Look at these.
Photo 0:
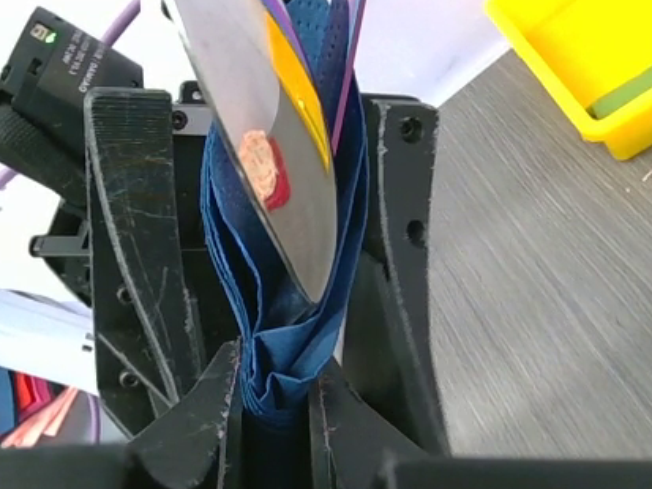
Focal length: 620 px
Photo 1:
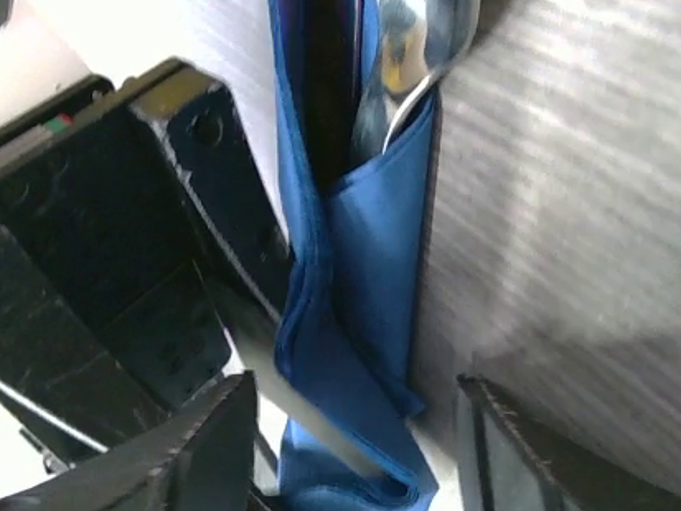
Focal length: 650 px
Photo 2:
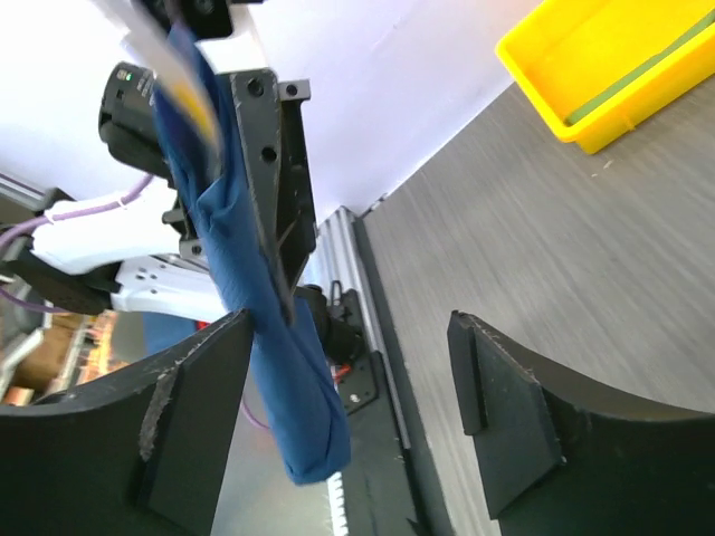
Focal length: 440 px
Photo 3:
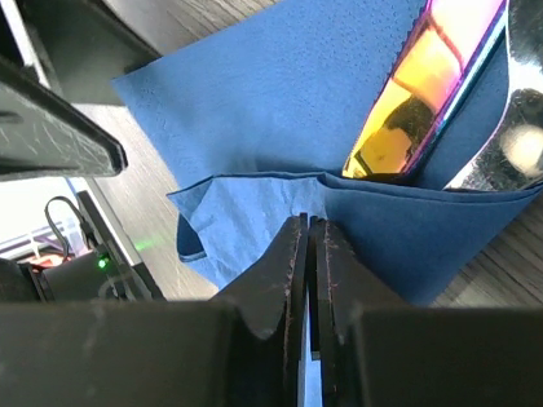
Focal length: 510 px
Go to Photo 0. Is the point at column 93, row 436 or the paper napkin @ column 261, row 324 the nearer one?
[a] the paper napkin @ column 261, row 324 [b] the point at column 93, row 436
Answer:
[a] the paper napkin @ column 261, row 324
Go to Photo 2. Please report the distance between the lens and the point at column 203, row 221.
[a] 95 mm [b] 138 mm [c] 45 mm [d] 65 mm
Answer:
[b] 138 mm
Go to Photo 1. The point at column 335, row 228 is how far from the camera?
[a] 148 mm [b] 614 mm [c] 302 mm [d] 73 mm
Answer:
[a] 148 mm
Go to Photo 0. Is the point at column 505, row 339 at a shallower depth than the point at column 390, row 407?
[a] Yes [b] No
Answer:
[b] No
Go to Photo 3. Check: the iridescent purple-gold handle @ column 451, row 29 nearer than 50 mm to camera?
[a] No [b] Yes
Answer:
[a] No
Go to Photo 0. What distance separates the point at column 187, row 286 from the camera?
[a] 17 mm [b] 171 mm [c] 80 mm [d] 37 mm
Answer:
[b] 171 mm
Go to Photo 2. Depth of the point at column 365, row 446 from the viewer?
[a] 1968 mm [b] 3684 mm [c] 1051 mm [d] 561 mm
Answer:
[d] 561 mm
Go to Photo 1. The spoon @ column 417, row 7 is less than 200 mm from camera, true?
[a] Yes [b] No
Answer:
[a] Yes
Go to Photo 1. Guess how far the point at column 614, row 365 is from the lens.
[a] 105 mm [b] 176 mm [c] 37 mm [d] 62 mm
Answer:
[a] 105 mm
